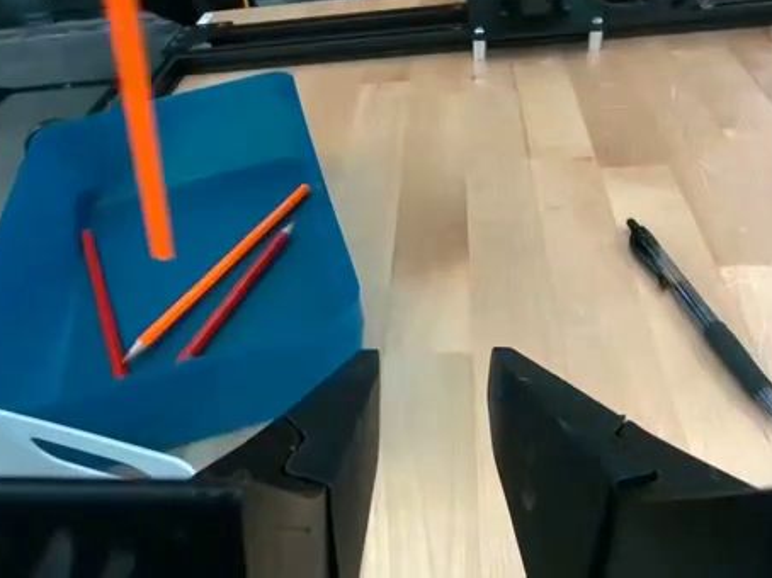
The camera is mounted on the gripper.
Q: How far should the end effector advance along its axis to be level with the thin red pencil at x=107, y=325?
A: The forward offset of the thin red pencil at x=107, y=325 from the gripper's fingertips along the gripper's pointing direction is 8.0in.
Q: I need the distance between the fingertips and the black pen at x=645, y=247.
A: The Euclidean distance from the gripper fingertips to the black pen is 10.0in.
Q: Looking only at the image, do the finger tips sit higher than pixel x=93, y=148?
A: No.
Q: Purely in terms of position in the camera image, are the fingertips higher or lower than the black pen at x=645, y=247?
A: In the camera image, the fingertips appear lower than the black pen at x=645, y=247.
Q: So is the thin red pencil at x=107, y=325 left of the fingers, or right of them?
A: Horizontally, the thin red pencil at x=107, y=325 is offset from the gripper to the left.
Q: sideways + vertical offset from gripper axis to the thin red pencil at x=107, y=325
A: To line the gripper up with the thin red pencil at x=107, y=325 in its own frame, it should move 7.1in to the left and 3.3in down.
